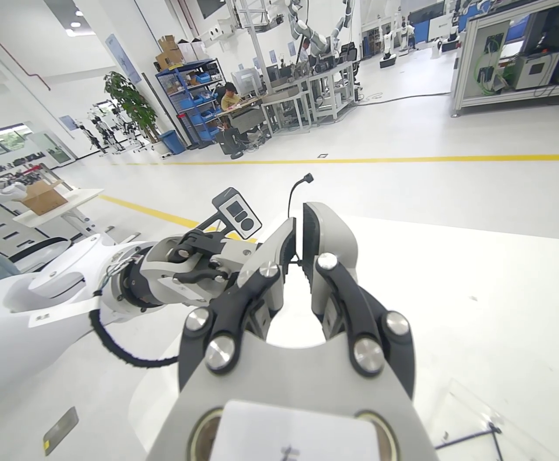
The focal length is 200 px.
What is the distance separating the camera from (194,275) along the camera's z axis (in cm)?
15.6

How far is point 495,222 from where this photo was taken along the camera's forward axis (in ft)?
3.944

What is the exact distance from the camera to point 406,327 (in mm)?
64

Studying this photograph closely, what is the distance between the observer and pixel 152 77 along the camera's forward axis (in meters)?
4.206

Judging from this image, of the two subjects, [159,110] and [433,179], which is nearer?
[433,179]

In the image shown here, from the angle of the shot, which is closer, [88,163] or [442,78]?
[442,78]

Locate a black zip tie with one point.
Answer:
(290, 197)

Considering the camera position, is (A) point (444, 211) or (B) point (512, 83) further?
(B) point (512, 83)

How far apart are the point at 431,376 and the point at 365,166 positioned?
2.117 meters

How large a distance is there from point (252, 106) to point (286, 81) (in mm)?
843

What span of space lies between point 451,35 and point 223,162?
5965 mm

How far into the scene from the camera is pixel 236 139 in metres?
3.728

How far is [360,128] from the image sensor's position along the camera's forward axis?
3117 mm

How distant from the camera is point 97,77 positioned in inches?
197.68

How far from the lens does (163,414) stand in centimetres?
32.9

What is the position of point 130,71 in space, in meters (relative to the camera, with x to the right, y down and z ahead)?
(-3.564, -3.086, 4.186)

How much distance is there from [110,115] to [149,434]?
7715 millimetres

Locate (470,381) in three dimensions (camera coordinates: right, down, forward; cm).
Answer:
(23.8, 22.7, 26.6)
